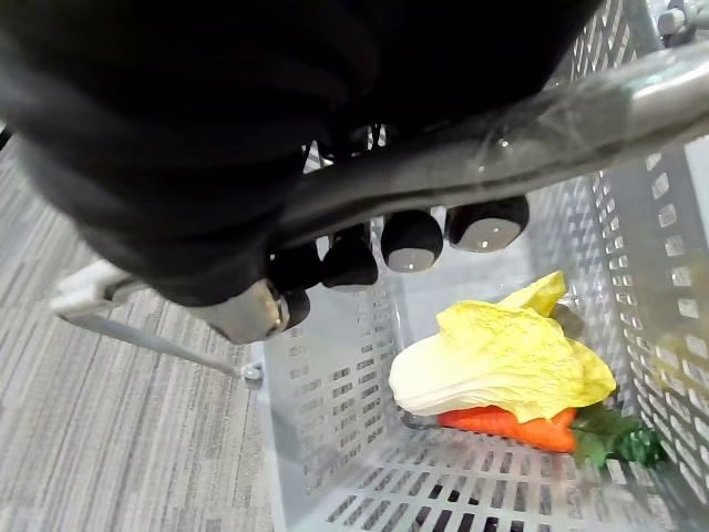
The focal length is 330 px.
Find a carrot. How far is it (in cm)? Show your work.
Position in the image: (547, 435)
Endpoints: (457, 428), (570, 430)
Span in the image = sqrt((570 - 457)**2 + (430 - 428)**2) = 113 px
Actual span ~ 9.4 cm
Depth = focal length * actual span / span in the image = 330 * 9.4 / 113 = 27.5 cm
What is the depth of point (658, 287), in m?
0.152
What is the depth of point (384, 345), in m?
0.346
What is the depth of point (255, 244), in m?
0.072
